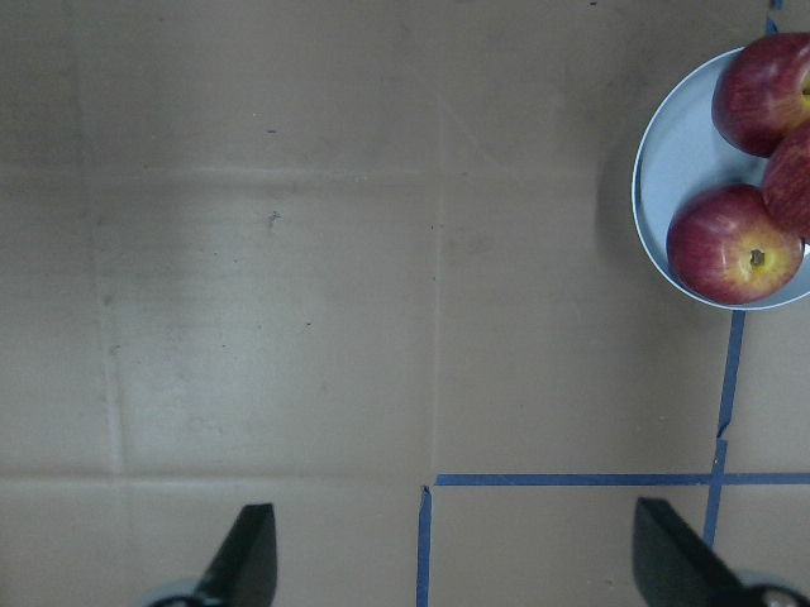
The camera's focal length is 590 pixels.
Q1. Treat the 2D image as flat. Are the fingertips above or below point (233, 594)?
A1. The fingertips appear above point (233, 594) in the 2D image.

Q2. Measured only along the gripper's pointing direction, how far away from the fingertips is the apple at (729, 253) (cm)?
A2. About 21.9cm, forward only.

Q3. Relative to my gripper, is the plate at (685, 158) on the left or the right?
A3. The answer is right.

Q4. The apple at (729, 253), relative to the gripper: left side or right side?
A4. For the apple at (729, 253), it's right.

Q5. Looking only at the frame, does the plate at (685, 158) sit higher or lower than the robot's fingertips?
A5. In the frame, the plate at (685, 158) appears higher than the robot's fingertips.

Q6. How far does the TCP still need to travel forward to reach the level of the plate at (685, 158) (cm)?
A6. Roughly 27.6cm ahead of the tips.

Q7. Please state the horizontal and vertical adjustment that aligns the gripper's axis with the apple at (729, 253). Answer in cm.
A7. Move 18.9cm to the right and 6.8cm up.

